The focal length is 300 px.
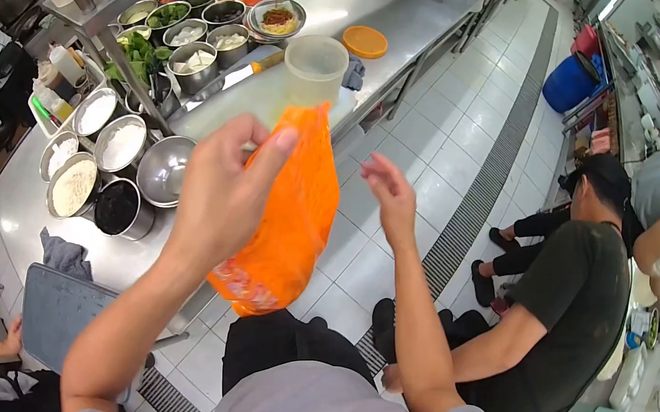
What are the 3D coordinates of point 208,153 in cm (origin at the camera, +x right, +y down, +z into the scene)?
(-8.2, -3.8, 19.1)

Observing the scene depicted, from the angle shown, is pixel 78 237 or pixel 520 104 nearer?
pixel 78 237

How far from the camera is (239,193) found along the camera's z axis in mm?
192

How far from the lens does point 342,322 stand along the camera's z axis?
144.1 centimetres

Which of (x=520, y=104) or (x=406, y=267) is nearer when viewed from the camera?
(x=406, y=267)

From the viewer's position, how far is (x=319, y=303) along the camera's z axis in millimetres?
1471

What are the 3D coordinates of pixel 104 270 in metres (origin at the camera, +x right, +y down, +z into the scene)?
(-0.569, 0.152, 0.580)

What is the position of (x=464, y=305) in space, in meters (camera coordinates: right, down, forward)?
(0.791, 0.543, 1.518)

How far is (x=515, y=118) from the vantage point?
209.4 cm

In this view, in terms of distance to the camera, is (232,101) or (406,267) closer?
(406,267)

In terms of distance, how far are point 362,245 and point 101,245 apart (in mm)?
1252

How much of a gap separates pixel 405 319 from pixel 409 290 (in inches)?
1.82

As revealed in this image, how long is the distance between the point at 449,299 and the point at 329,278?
702mm

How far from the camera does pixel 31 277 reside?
41.5cm

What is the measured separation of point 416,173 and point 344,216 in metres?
0.61

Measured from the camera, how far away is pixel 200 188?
0.19 m

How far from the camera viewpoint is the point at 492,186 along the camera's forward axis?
6.032 feet

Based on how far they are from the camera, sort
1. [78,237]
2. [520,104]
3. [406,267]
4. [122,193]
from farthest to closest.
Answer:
[520,104], [78,237], [122,193], [406,267]

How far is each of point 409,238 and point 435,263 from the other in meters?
1.28

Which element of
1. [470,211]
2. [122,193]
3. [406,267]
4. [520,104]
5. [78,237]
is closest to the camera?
[406,267]

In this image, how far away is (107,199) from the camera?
496 millimetres

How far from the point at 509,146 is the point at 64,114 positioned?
2585 millimetres

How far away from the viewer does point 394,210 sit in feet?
1.51
